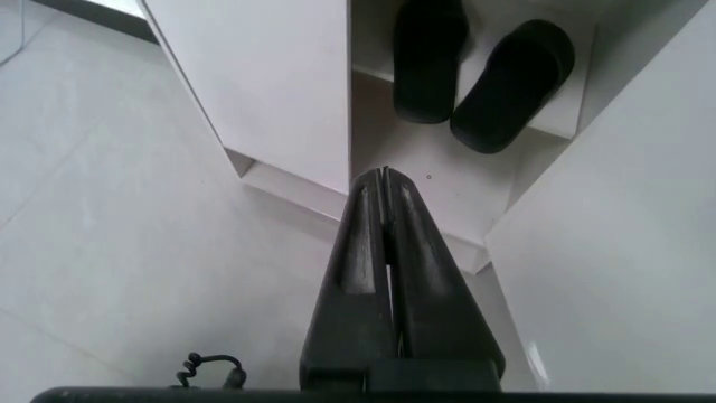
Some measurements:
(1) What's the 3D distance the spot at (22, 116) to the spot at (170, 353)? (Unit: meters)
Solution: ~0.777 meters
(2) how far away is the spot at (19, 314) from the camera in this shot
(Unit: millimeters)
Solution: ~732 millimeters
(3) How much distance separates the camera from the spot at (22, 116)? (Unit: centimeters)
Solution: ~95.5 centimeters
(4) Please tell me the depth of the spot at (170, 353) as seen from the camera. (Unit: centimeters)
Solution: ~68.3 centimeters
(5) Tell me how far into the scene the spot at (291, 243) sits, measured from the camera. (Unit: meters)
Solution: ~0.745 meters
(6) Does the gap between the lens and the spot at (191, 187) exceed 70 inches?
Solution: No
